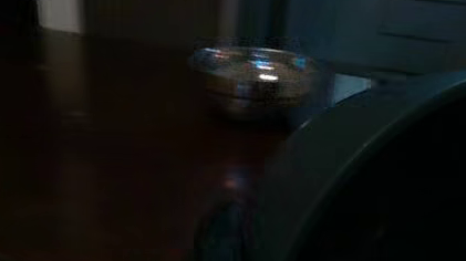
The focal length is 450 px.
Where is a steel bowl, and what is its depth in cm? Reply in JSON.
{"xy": [254, 83], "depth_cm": 49.3}
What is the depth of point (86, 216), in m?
0.372
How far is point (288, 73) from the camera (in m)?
0.584
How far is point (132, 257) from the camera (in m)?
0.331
